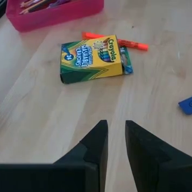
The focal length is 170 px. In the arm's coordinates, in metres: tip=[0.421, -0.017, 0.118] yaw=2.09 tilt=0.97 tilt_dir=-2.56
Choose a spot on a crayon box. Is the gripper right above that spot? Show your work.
Crayon box: at (94, 56)
Spot straight below the gripper: (119, 171)
Error right in the picture: about -0.029 m
Error up in the picture: about 0.169 m
Picture right, in the arm's axes = (cos(yaw), sin(yaw)) = (cos(2.09), sin(2.09)) = (-0.496, 0.868)
Picture up, in the arm's axes = (-sin(yaw), cos(yaw)) = (-0.868, -0.496)
Move = error right * picture right + error up * picture up = -0.029 * (-0.496, 0.868) + 0.169 * (-0.868, -0.496) = (-0.132, -0.109) m
Target = tip + move = (0.421, -0.017) + (-0.132, -0.109) = (0.289, -0.126) m
Length of the move = sqrt((-0.132)^2 + (-0.109)^2) = 0.171 m
Lined up (within 0.02 m)? 0.171 >= 0.02, so no
